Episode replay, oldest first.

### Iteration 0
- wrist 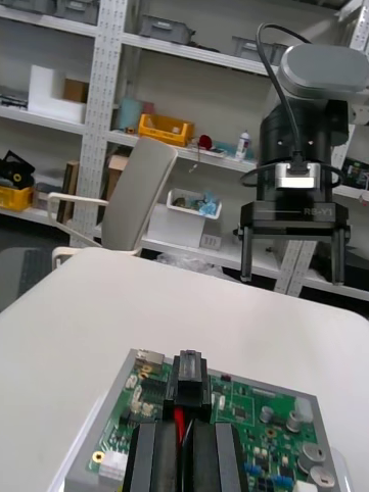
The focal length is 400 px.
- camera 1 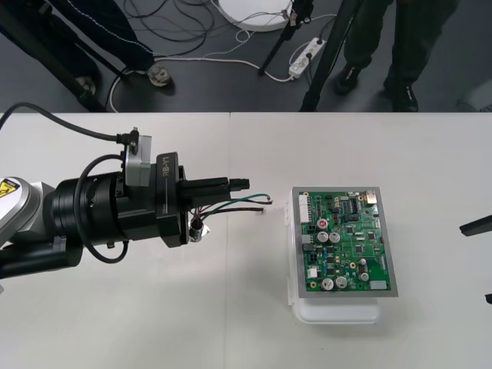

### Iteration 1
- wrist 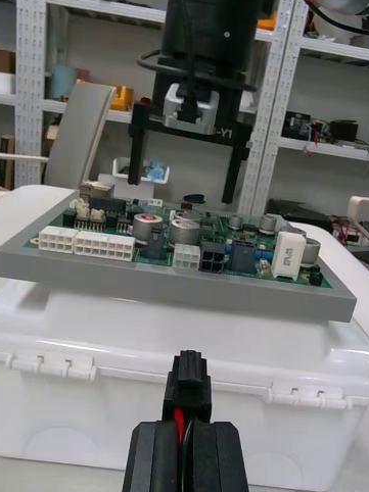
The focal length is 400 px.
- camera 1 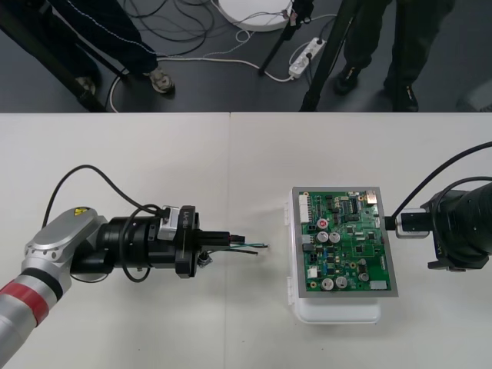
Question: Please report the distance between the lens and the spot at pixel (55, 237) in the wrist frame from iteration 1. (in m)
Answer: 0.22 m

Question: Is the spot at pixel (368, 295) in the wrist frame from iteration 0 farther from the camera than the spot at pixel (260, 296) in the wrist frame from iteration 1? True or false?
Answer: true

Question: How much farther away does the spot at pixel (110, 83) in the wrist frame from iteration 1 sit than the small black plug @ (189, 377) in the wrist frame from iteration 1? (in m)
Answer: 2.93 m

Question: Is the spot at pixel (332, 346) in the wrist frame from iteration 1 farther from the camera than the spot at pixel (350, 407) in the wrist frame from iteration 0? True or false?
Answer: false

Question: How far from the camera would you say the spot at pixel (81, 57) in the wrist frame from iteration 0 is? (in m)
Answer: 2.98 m

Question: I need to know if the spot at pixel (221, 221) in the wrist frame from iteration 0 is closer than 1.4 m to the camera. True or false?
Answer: false

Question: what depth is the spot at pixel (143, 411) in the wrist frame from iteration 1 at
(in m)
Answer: 0.25 m

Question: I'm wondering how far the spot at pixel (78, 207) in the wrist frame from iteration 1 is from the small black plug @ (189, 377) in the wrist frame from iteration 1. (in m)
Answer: 0.21 m

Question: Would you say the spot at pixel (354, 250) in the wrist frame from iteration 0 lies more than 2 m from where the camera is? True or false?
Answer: true

